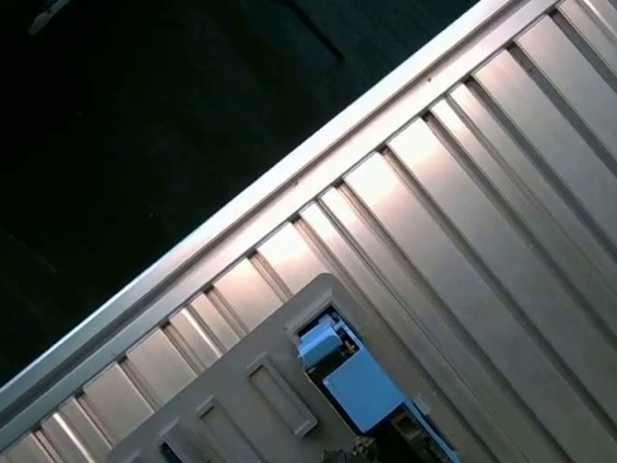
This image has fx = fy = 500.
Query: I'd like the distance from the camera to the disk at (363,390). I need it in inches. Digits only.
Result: 7.6
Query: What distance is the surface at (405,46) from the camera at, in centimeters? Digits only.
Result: 118.0
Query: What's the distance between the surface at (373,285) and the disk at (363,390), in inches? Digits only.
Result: 6.2
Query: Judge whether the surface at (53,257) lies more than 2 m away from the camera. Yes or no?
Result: No
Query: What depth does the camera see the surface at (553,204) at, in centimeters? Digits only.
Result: 35.0
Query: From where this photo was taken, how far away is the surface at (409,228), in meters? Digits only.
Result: 0.352
